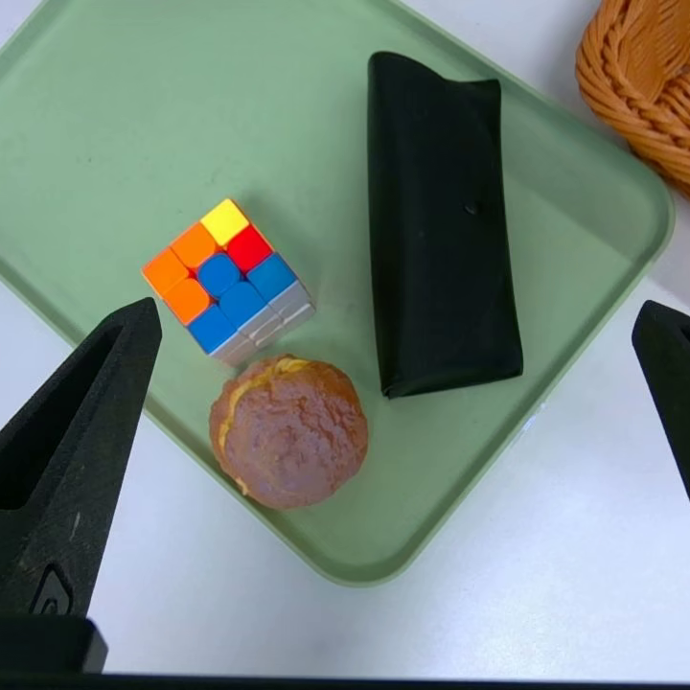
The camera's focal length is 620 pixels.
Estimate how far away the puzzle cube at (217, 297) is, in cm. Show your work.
True size ≈ 5.5 cm
Endpoints: (184, 325), (275, 251)
Apparent size = sqrt((275 - 184)^2 + (325 - 251)^2) = 117 px
Depth = focal length * true size / apparent size = 620 * 5.5 / 117 = 29.1 cm
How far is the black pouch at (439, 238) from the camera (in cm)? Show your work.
True size ≈ 16.4 cm
Endpoints: (425, 67), (452, 387)
Apparent size = sqrt((452 - 425)^2 + (387 - 67)^2) = 321 px
Depth = focal length * true size / apparent size = 620 * 16.4 / 321 = 31.7 cm
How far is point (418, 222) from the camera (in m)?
0.302
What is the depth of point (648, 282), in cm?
32.7
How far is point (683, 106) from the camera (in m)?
0.325
